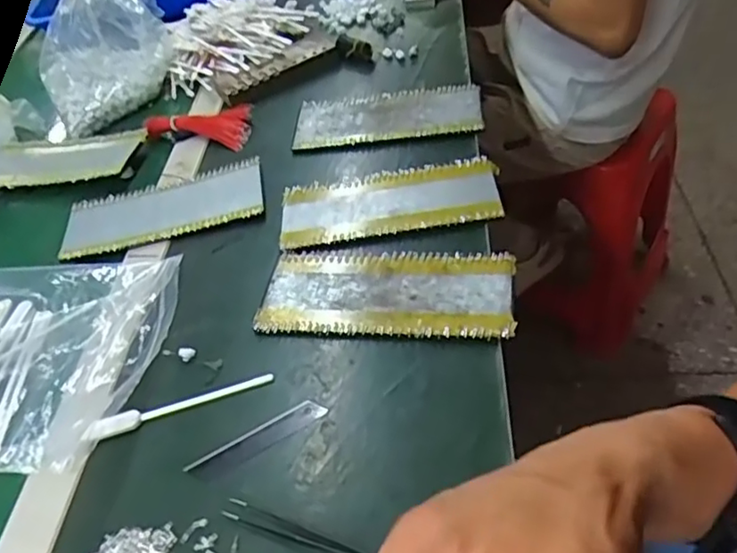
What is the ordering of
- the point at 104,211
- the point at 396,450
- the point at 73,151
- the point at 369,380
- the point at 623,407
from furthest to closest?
1. the point at 623,407
2. the point at 73,151
3. the point at 104,211
4. the point at 369,380
5. the point at 396,450

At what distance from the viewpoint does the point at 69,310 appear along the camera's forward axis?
520 mm

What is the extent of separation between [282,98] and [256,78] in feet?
0.145

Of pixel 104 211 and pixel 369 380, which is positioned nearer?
pixel 369 380

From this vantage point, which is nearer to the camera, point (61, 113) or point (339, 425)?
point (339, 425)

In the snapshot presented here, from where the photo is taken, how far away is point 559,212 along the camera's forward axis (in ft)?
4.680

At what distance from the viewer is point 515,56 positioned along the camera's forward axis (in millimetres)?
914

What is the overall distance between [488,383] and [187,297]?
0.257 metres

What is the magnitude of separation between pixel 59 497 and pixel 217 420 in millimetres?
111

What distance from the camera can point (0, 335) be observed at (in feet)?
1.703

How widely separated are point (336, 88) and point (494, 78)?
400 mm

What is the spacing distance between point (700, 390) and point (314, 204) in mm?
976

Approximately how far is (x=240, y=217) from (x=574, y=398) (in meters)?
0.888

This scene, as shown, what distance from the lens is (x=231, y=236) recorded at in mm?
564

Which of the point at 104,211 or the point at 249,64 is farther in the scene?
the point at 249,64

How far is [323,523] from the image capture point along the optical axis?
0.376 meters

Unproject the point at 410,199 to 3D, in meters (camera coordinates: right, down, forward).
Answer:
(0.038, -0.070, 0.556)

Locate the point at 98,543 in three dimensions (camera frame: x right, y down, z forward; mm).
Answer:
(-172, 170, 390)

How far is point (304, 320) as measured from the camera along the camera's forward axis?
0.480 metres

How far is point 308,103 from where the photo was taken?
67.6cm

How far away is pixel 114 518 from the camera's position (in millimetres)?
400

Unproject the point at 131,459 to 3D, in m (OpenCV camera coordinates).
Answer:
(-0.166, 0.128, 0.428)

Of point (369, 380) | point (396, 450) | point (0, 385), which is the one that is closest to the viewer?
point (396, 450)
